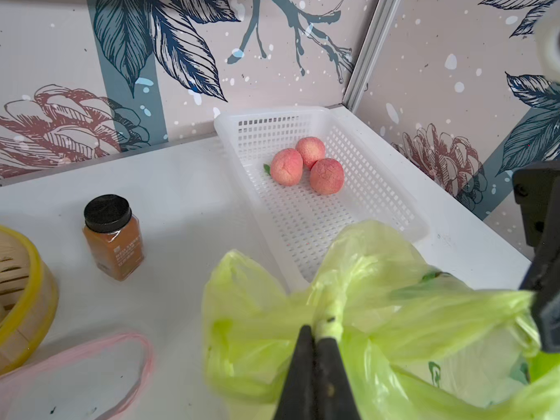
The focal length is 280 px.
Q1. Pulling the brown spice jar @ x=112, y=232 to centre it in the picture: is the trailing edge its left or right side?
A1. left

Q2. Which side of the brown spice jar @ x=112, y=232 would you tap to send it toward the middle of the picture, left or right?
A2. left

